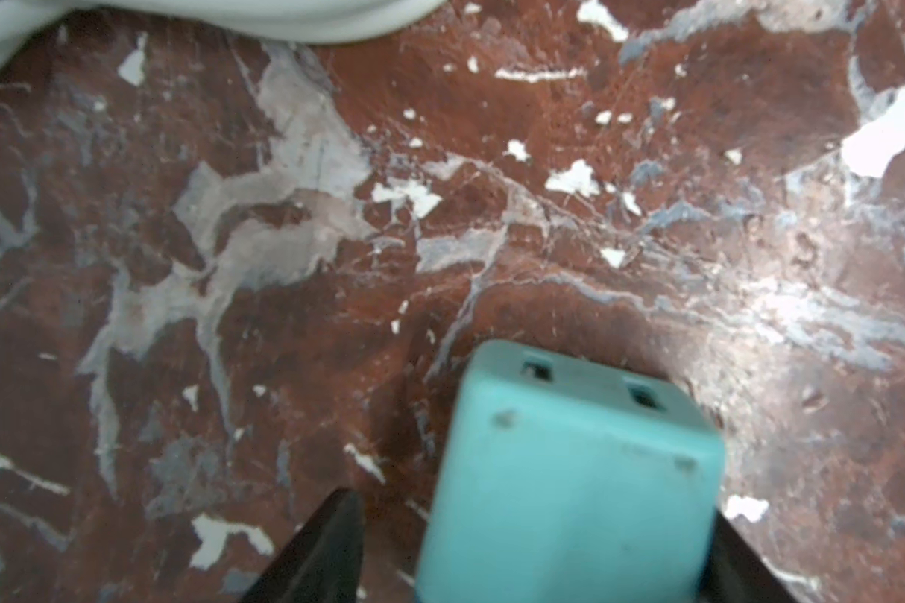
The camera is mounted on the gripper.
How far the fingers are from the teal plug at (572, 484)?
The teal plug at (572, 484) lies roughly 1.2in from the fingertips.
